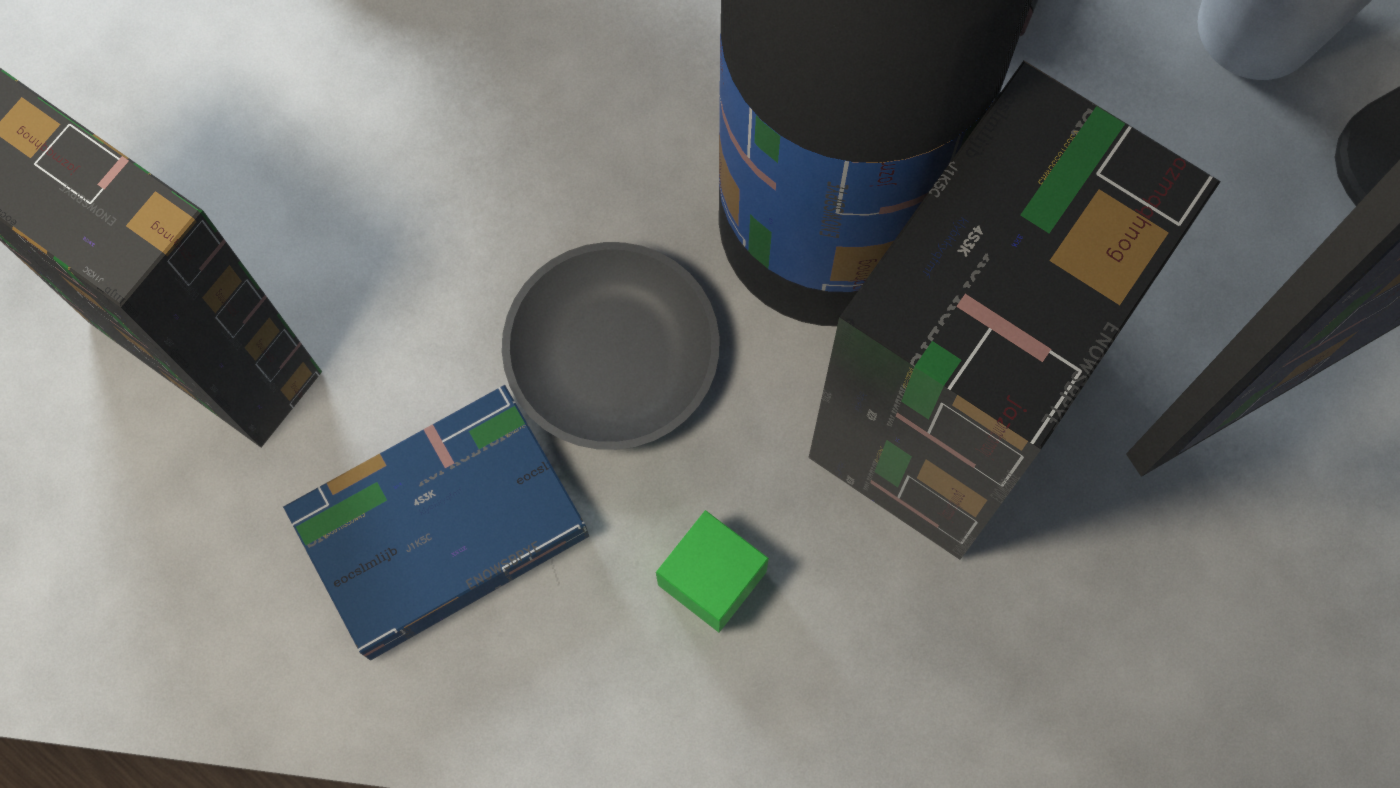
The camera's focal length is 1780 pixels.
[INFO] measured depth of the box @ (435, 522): 0.628 meters.
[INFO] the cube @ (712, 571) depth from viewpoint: 0.616 meters.
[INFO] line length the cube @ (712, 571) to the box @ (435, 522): 0.100 meters.
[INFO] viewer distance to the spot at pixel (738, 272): 0.670 meters.
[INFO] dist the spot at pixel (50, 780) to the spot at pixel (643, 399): 0.782 meters.
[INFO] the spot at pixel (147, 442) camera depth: 0.660 meters.
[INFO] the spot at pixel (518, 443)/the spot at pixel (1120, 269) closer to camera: The spot at pixel (1120, 269).
